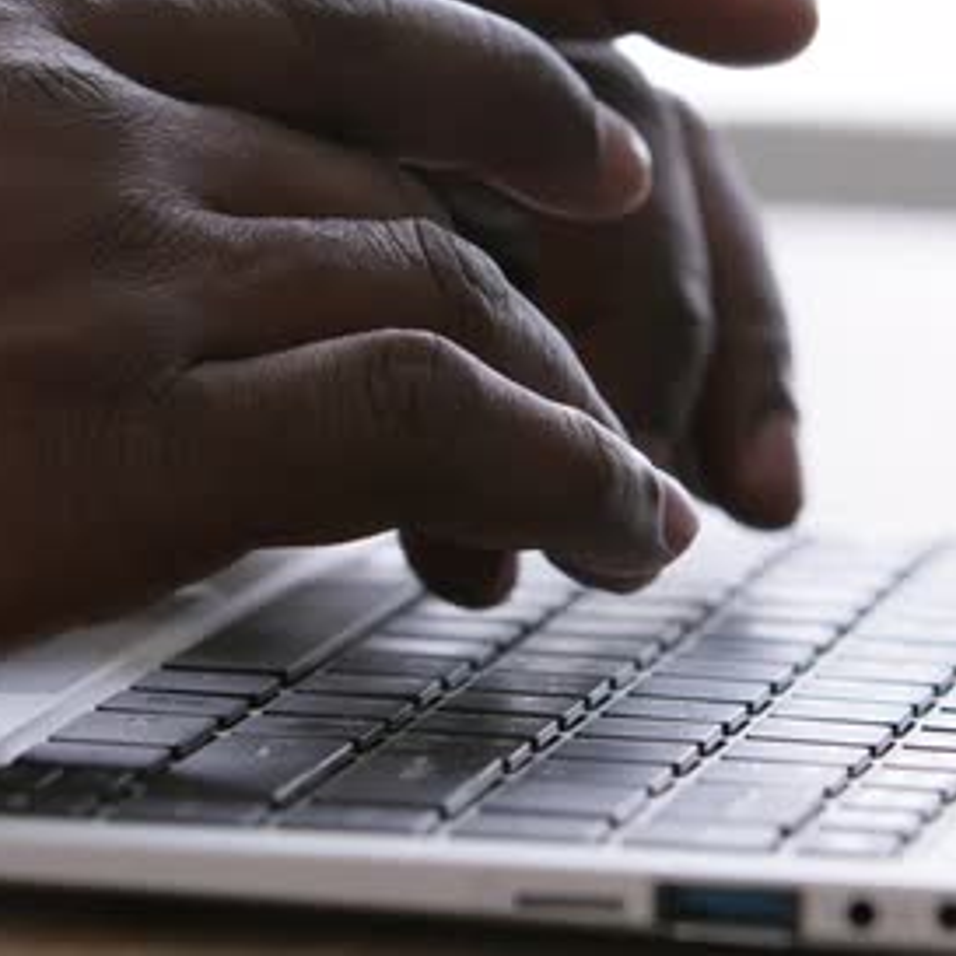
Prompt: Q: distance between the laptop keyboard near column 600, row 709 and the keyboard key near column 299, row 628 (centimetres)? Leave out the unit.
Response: 5.9

